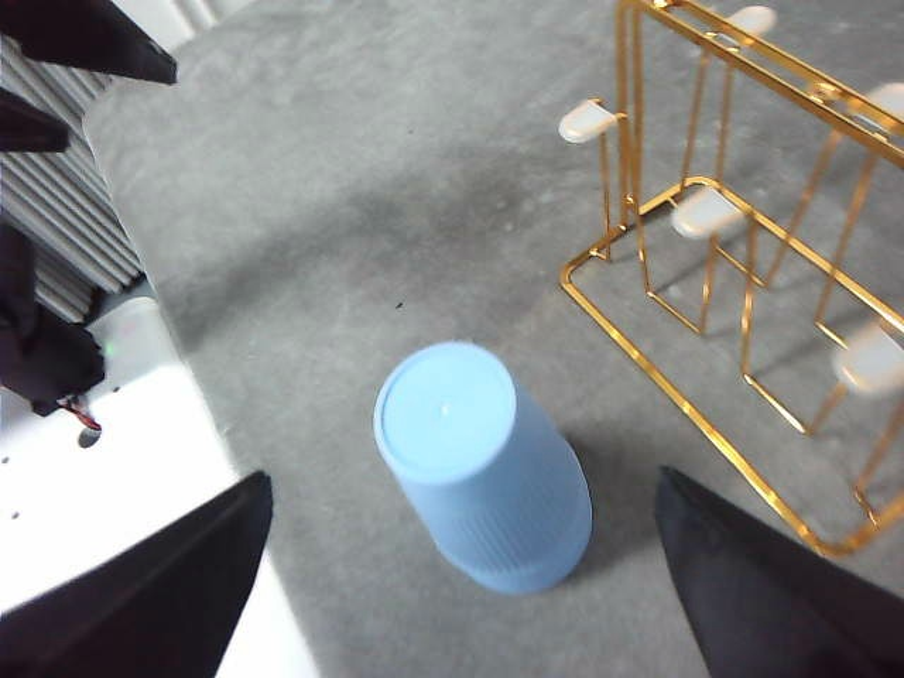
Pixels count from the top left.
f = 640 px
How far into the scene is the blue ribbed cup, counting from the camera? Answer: That's 9.1 inches.
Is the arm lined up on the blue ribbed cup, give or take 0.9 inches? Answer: No
